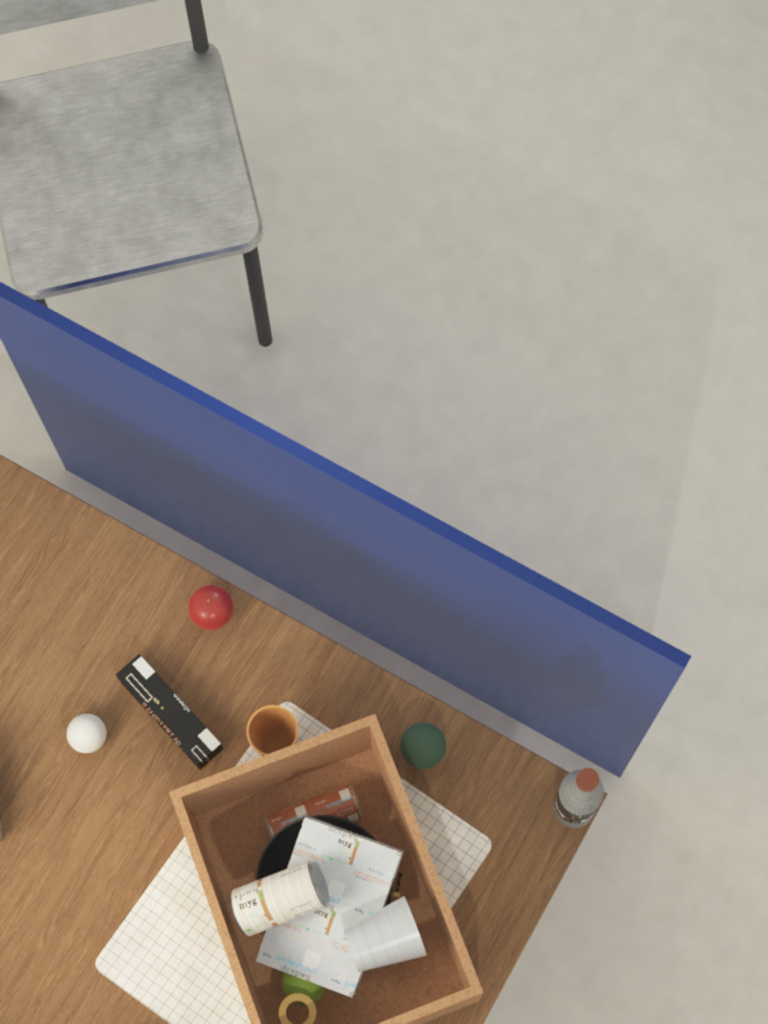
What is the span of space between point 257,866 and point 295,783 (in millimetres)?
130

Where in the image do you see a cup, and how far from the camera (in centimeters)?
(385, 937), 260.1 centimeters

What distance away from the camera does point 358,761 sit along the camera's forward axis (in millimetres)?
2846

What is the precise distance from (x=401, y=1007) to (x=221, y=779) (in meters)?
0.415

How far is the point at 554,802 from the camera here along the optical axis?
2.802 meters

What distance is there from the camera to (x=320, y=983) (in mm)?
2663

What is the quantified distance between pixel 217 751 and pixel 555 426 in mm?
1180

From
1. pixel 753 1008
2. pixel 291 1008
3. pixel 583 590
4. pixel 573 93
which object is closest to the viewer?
pixel 291 1008

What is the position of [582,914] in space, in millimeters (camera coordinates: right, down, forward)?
(350, 710, 3458)

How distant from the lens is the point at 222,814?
9.267 feet

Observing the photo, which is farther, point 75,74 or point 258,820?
point 75,74

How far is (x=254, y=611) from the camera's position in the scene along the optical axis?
2.922 meters

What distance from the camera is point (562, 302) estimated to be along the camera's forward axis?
3.818 meters

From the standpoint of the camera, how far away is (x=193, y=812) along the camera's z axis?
2796 millimetres

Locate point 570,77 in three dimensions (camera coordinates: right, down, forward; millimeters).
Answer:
(378, -880, 3969)

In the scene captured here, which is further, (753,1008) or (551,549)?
(551,549)

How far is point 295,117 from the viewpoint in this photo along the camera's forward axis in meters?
3.947

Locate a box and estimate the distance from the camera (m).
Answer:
(169, 712), 2.834 m

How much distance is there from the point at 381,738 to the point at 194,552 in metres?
1.068
